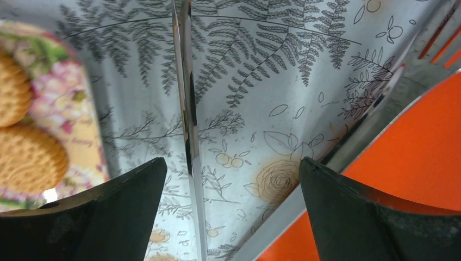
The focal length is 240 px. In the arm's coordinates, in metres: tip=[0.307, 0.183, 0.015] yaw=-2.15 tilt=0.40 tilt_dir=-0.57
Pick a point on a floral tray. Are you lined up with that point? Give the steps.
Floral tray: at (61, 112)
Where the gripper would land: (231, 153)
Error right in the picture ≈ -0.101 m
Error up in the picture ≈ 0.033 m
Picture right, in the arm's axes = (cos(yaw), sin(yaw)) = (cos(-2.15), sin(-2.15)) = (-0.547, -0.837)
Picture up, in the arm's axes = (-sin(yaw), cos(yaw)) = (0.837, -0.547)
Move = error right · picture right + error up · picture up = -0.101 · (-0.547, -0.837) + 0.033 · (0.837, -0.547) = (0.083, 0.066) m
New position = tip + move = (0.307, 0.183) + (0.083, 0.066) = (0.390, 0.249) m
Distance to move = √(0.083² + 0.066²) = 0.106 m
Lined up (within 0.02 m)? 0.106 ≥ 0.02, so no
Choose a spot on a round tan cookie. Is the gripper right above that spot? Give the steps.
Round tan cookie: at (34, 160)
Where the gripper would land: (231, 153)
Error right in the picture ≈ -0.122 m
Error up in the picture ≈ 0.005 m, ignoring height (the point only appears below the landing spot because of the viewpoint)
Picture right, in the arm's axes = (cos(yaw), sin(yaw)) = (cos(-2.15), sin(-2.15)) = (-0.547, -0.837)
Picture up, in the arm's axes = (-sin(yaw), cos(yaw)) = (0.837, -0.547)
Move = error right · picture right + error up · picture up = -0.122 · (-0.547, -0.837) + 0.005 · (0.837, -0.547) = (0.071, 0.099) m
New position = tip + move = (0.307, 0.183) + (0.071, 0.099) = (0.378, 0.282) m
Distance to move = √(0.071² + 0.099²) = 0.122 m
Lined up (within 0.02 m)? 0.122 ≥ 0.02, so no
